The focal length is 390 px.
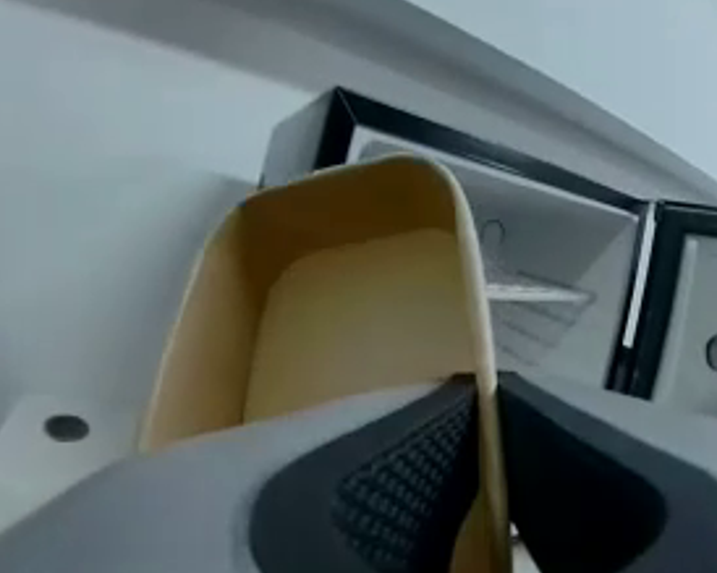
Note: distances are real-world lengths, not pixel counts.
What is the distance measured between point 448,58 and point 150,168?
57.0 cm

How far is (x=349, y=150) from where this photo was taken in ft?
0.89

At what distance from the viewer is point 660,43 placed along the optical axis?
2.336 feet

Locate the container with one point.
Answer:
(315, 299)

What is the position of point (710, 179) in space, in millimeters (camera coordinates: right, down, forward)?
(1181, -312, 955)

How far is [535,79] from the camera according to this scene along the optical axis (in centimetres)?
65.0

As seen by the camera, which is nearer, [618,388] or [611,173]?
[618,388]

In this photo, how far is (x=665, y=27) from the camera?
710 millimetres

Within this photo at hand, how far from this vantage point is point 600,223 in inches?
17.45

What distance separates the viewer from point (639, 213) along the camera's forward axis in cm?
39.7

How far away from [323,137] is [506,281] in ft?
1.44

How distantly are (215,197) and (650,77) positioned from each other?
1.04 m

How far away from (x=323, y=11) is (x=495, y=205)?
0.46 meters

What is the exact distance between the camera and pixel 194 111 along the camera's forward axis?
60.6 centimetres

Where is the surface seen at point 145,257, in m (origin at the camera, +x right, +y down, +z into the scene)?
(-0.340, -0.033, 0.644)

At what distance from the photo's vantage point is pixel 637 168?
0.99 metres

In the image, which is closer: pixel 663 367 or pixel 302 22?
pixel 663 367

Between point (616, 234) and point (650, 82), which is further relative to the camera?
point (650, 82)
